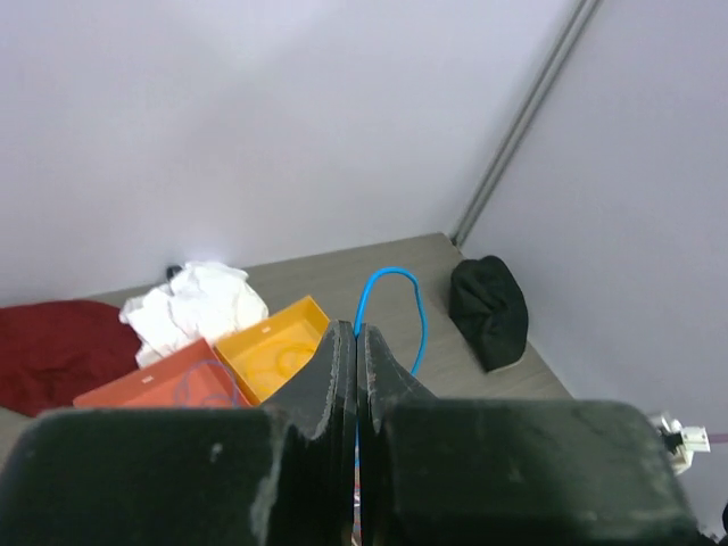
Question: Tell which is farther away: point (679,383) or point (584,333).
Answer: point (584,333)

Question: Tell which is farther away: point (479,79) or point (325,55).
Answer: point (479,79)

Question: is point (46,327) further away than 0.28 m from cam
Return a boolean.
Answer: true

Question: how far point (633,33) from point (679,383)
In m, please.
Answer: approx. 0.573 m

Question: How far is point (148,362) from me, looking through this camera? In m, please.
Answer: approx. 0.656 m

